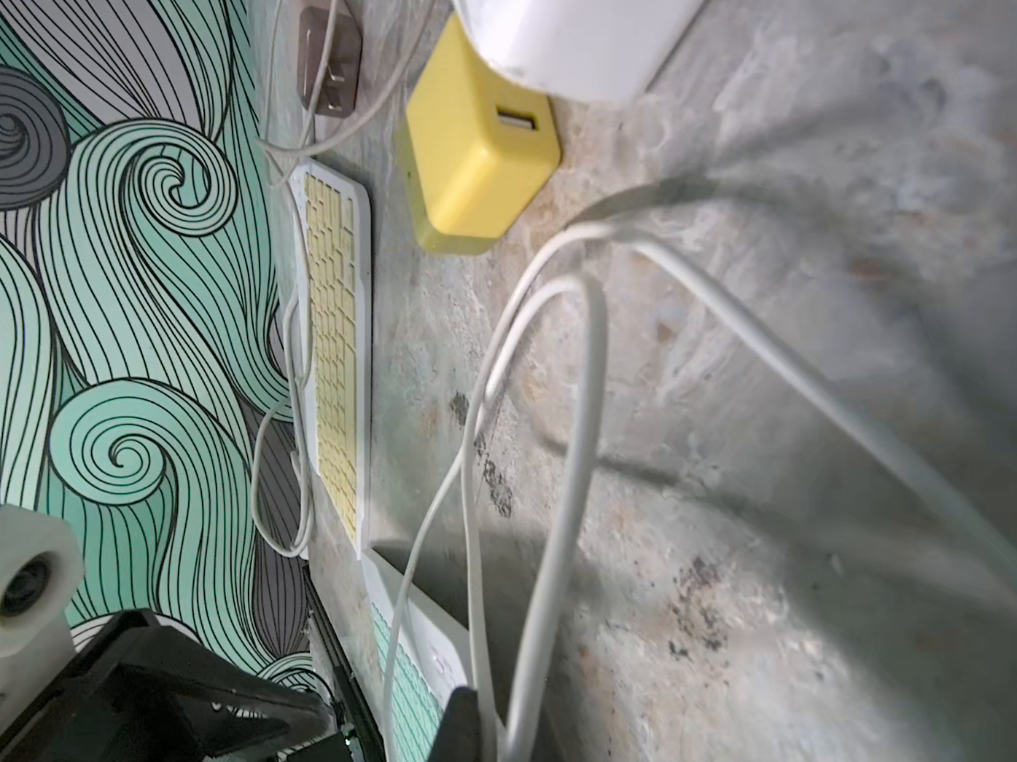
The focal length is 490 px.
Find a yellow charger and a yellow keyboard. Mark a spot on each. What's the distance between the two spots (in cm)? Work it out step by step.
Yellow charger: pixel (475, 135), depth ~ 11.7 cm
Yellow keyboard: pixel (329, 216), depth ~ 29.3 cm
Offset across the image ~ 10.5 cm
Depth offset = 29.3 - 11.7 = 17.6 cm
Total distance = sqrt(offset across the image**2 + depth offset**2) = sqrt(10.5**2 + 17.6**2) = 20.5 cm
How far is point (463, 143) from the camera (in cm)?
12.1
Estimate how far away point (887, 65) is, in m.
0.068
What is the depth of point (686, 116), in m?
0.095
